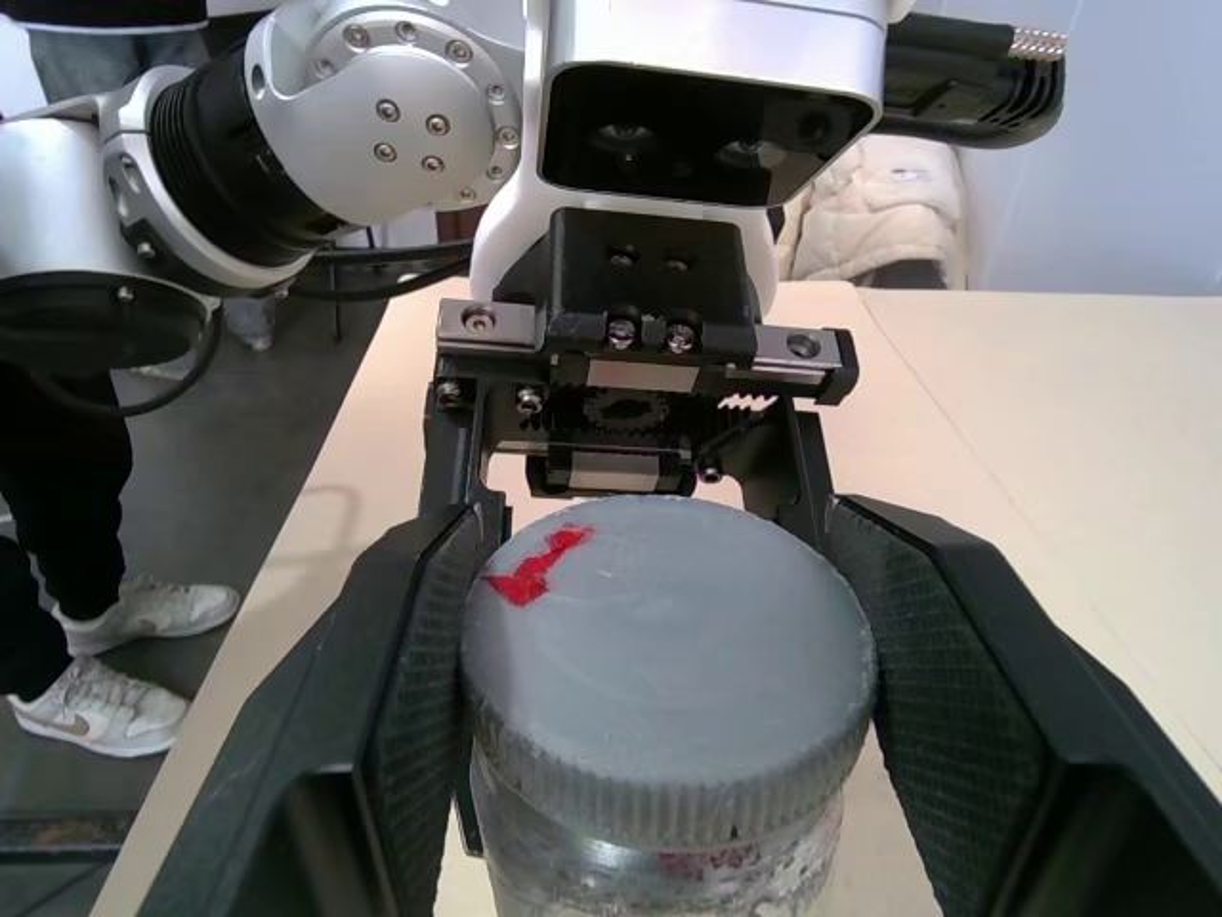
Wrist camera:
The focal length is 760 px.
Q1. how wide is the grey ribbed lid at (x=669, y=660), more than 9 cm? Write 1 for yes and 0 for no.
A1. 0

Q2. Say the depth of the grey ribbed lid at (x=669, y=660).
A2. ~8.3 cm

